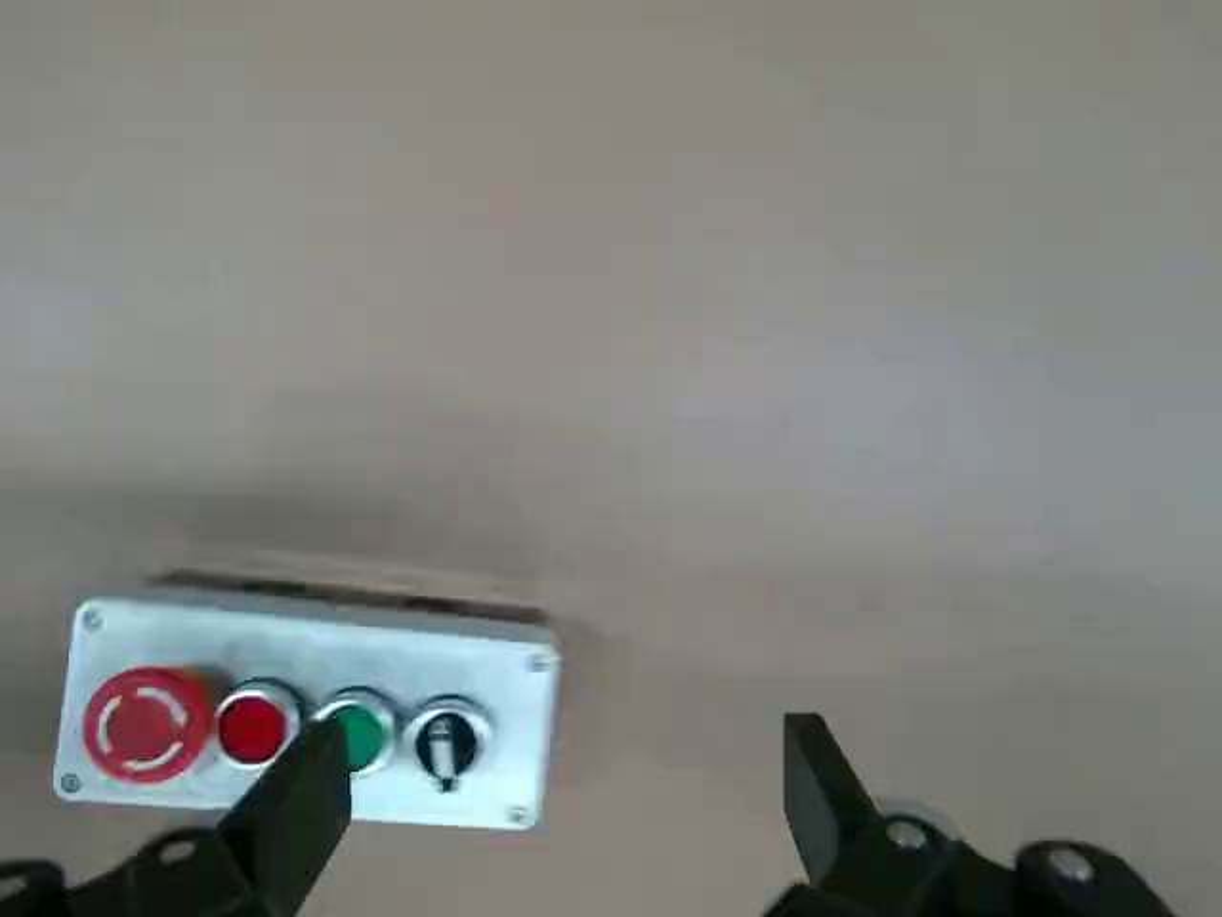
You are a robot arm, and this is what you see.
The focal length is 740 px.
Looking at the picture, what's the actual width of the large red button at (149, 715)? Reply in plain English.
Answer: The estimated width of the large red button at (149, 715) is 39 millimetres.
